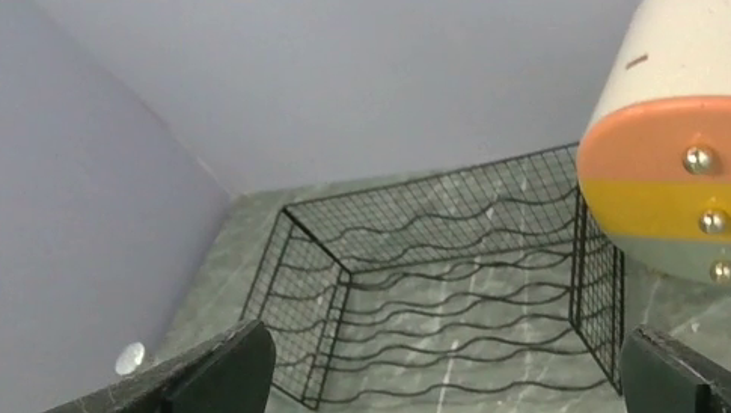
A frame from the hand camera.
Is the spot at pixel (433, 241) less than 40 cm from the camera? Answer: no
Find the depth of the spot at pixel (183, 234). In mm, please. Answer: Looks like 1115 mm.
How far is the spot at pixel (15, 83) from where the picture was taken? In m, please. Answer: Approximately 0.939 m.
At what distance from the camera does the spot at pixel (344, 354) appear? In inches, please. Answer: It's 31.9 in away.
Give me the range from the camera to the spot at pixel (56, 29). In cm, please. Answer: Around 99.3 cm.
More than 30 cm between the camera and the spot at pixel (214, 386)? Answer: no
